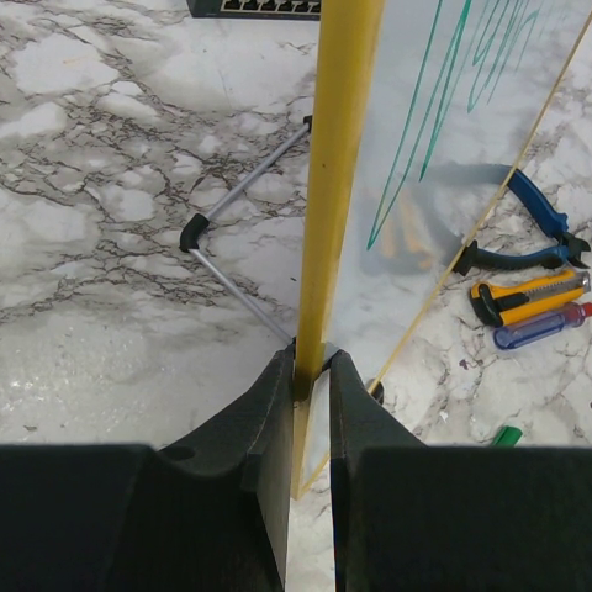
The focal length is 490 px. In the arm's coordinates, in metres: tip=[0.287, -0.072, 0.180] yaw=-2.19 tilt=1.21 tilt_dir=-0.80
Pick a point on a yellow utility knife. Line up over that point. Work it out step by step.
Yellow utility knife: at (497, 305)
Where the gripper would land: (207, 403)
Gap right in the picture ~ 0.222 m
Gap up in the picture ~ 0.083 m
Picture right, in the arm's axes = (cos(yaw), sin(yaw)) = (cos(-2.19), sin(-2.19)) = (-0.580, -0.814)
Picture up, in the arm's axes = (-sin(yaw), cos(yaw)) = (0.814, -0.580)
Move = gap right * picture right + gap up * picture up = 0.222 * (-0.580, -0.814) + 0.083 * (0.814, -0.580) = (-0.061, -0.229) m
Target = tip + move = (0.287, -0.072) + (-0.061, -0.229) = (0.226, -0.301) m
Distance to move = sqrt((-0.061)**2 + (-0.229)**2) = 0.237 m
Lined up already (within 0.02 m)? 0.237 >= 0.02, so no
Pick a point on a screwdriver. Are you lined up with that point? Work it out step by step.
Screwdriver: at (522, 333)
Where the gripper would land: (207, 403)
Gap right in the picture ~ 0.250 m
Gap up in the picture ~ 0.064 m
Picture right, in the arm's axes = (cos(yaw), sin(yaw)) = (cos(-2.19), sin(-2.19)) = (-0.580, -0.814)
Picture up, in the arm's axes = (-sin(yaw), cos(yaw)) = (0.814, -0.580)
Move = gap right * picture right + gap up * picture up = 0.250 * (-0.580, -0.814) + 0.064 * (0.814, -0.580) = (-0.093, -0.241) m
Target = tip + move = (0.287, -0.072) + (-0.093, -0.241) = (0.194, -0.313) m
Distance to move = sqrt((-0.093)**2 + (-0.241)**2) = 0.258 m
Lined up (within 0.02 m)? 0.258 >= 0.02, so no
